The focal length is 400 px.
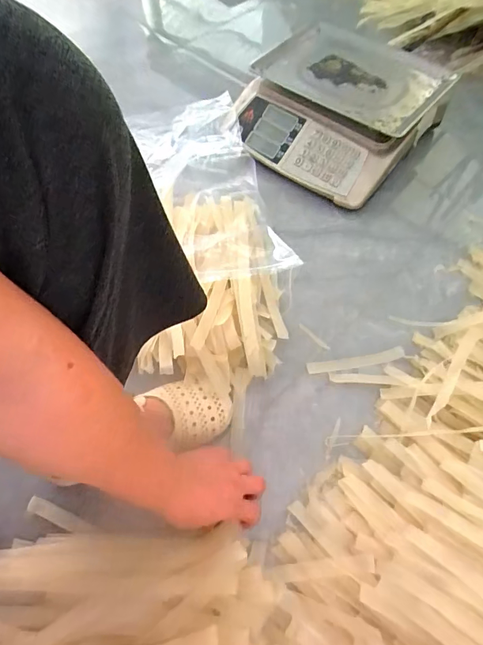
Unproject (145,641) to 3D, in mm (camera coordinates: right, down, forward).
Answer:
(-98, 325, 410)

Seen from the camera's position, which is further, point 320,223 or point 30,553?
point 320,223

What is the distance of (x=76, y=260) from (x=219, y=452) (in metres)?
0.287

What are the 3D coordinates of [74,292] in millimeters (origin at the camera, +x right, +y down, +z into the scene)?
(-116, -21, 279)

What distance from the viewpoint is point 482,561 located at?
1.353ft

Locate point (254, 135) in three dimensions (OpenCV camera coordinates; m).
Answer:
(0.026, -0.375, 0.807)

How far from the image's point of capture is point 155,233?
0.376 meters

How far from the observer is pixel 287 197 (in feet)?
2.511

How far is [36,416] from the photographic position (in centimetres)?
25.2

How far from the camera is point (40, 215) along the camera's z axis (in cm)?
23.4

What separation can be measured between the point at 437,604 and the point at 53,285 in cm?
45.8

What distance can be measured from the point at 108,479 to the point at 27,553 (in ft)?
0.845

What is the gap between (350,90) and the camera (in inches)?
29.25

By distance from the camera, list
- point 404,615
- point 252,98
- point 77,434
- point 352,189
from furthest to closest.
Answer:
1. point 252,98
2. point 352,189
3. point 404,615
4. point 77,434

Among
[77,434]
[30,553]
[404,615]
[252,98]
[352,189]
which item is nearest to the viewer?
[77,434]

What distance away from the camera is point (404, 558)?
0.436m

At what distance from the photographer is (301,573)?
456 mm

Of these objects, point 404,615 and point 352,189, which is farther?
point 352,189

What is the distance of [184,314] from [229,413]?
6.20 inches

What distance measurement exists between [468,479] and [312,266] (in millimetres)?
379

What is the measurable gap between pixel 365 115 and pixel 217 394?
0.565 m

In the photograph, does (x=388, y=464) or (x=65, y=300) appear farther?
(x=388, y=464)

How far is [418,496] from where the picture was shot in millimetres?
472
